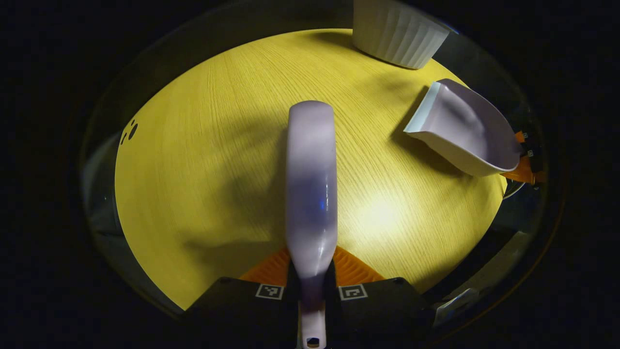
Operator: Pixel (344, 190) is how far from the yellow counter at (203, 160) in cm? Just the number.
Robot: 15.9
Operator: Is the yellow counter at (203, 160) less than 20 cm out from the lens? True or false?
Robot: true
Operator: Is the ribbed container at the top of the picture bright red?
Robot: No, the ribbed container is white or pale grey.
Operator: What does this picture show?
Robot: A gripper with orange fingers holds a pale purple object over a yellow wood-grain table, with a dustpan and a ribbed pale container nearby.
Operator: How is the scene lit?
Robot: Dimly, with a bright glare spot and dark edges.
